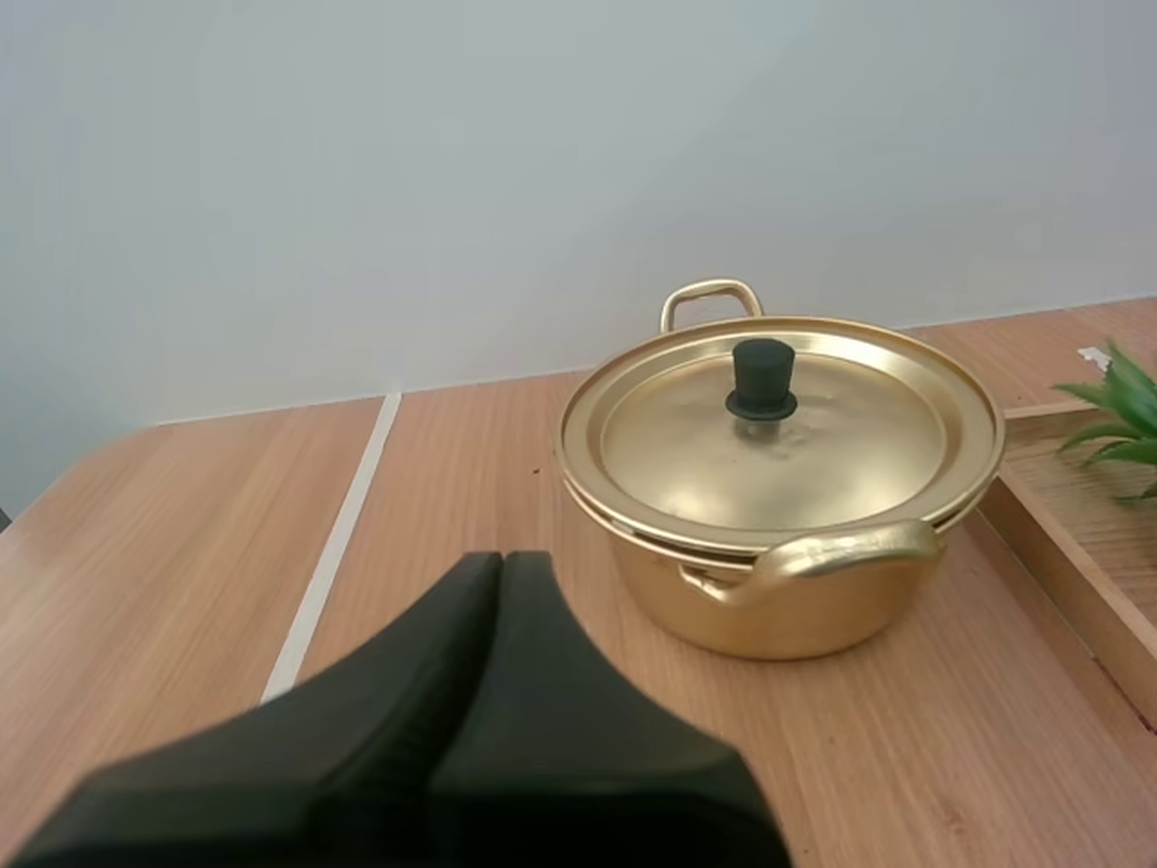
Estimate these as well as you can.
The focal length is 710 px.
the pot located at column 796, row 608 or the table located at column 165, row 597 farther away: the table
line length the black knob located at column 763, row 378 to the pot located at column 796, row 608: 86 millimeters
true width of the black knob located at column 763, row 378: 21 millimeters
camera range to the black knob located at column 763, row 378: 267 millimeters
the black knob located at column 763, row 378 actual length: 33 millimeters
